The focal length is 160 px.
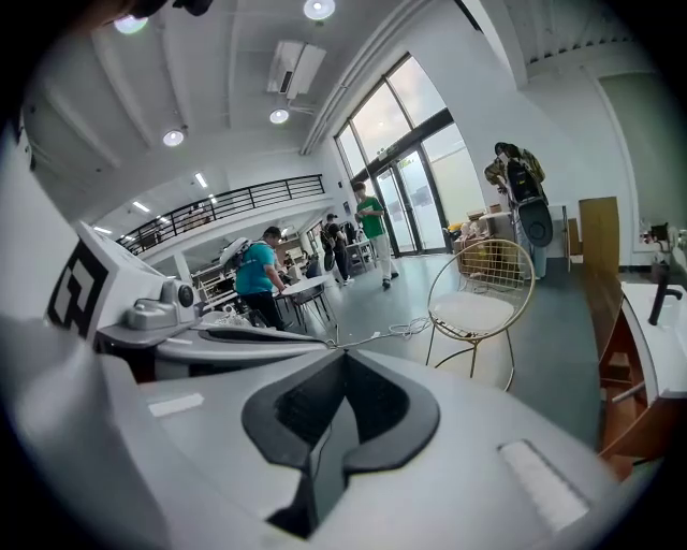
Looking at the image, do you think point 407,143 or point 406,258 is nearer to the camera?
point 407,143

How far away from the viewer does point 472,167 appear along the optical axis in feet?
6.537

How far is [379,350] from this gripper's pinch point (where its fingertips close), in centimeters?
129.8

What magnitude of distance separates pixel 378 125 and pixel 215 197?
16.089 feet

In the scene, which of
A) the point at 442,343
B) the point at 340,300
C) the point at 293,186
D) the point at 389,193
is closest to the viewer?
the point at 442,343

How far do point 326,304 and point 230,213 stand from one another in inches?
164.09

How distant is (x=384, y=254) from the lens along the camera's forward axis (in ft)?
8.435

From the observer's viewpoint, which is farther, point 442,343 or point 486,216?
point 486,216

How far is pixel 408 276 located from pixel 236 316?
96.54 inches

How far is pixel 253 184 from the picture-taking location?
4415 millimetres

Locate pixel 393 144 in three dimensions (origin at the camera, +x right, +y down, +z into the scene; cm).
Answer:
(109.0, -279.1, 298.2)

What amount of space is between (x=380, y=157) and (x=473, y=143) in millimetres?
2225

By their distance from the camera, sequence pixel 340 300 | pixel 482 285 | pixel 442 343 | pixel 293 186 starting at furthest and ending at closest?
pixel 293 186
pixel 340 300
pixel 482 285
pixel 442 343

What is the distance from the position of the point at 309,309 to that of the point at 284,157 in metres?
5.309

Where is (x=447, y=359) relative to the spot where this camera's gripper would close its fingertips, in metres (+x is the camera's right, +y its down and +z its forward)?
(0.675, 0.520, 0.771)

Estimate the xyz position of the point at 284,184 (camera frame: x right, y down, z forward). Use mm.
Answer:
(-1935, -2851, 4814)

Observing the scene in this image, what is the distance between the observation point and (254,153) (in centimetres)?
433.4

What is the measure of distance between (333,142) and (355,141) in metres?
0.982

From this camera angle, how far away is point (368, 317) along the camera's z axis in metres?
1.801

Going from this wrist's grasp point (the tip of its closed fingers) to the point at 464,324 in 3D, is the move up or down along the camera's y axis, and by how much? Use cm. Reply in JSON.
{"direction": "down", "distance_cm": 16.1}

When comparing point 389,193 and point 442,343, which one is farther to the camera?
point 389,193

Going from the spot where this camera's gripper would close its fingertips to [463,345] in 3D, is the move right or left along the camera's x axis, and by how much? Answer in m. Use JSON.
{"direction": "right", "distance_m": 0.832}

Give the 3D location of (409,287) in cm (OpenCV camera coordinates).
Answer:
(92.7, 23.1, 220.5)

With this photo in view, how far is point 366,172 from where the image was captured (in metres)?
4.003

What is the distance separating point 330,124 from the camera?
3.882m

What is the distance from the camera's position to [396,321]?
5.036ft

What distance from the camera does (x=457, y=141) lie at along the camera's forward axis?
1.996 meters
